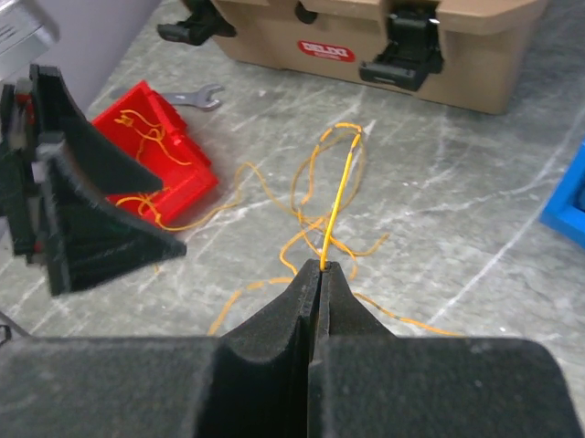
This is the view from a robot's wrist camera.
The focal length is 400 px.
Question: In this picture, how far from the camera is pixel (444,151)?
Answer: Around 43.0 centimeters.

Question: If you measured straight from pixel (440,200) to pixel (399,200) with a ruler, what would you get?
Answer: Around 4.4 centimeters.

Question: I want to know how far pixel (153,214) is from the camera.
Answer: Around 50.8 centimeters.

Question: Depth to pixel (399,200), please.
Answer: Around 43.1 centimeters.

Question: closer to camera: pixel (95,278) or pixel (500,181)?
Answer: Pixel (95,278).

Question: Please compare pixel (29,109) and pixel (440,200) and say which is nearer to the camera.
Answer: Pixel (29,109).

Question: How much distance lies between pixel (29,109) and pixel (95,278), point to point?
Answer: Around 10.9 centimeters.

